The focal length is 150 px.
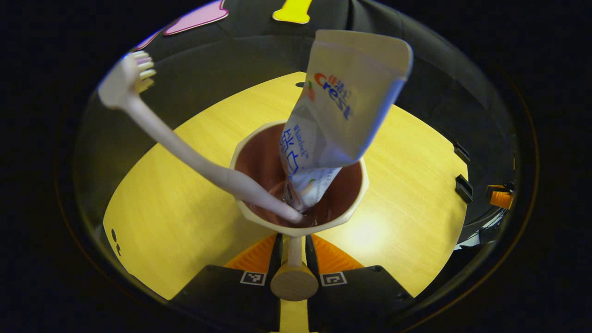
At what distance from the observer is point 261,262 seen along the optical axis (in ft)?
0.255

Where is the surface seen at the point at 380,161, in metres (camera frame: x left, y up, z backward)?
(-0.153, 0.017, -0.237)

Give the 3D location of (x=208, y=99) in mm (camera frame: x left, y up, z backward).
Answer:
(238, 218, -309)

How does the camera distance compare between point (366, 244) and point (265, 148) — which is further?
point (366, 244)

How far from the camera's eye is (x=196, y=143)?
0.260 meters

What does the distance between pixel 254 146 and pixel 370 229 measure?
0.189 metres

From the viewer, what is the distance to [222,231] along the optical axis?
0.170m

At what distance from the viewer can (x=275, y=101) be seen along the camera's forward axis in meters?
0.337

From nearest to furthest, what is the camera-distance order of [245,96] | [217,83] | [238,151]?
1. [238,151]
2. [217,83]
3. [245,96]

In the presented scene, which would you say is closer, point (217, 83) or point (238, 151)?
point (238, 151)

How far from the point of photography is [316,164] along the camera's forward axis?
0.061 m

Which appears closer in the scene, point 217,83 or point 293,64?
point 217,83

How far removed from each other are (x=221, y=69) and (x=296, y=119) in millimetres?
376

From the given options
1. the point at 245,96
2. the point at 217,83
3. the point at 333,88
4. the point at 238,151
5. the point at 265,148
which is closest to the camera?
the point at 333,88

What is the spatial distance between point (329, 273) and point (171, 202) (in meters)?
0.263

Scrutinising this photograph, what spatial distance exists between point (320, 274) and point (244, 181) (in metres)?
0.071

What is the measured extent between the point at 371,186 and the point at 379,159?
0.223ft

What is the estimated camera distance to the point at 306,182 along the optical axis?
0.076m

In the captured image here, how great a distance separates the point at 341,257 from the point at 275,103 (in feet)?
1.200

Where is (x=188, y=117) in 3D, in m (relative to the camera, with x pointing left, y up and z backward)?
(0.290, 0.162, -0.297)

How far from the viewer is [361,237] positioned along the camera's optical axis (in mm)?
167

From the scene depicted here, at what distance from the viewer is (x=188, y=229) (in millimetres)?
164

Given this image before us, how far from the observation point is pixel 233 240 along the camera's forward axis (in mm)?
166
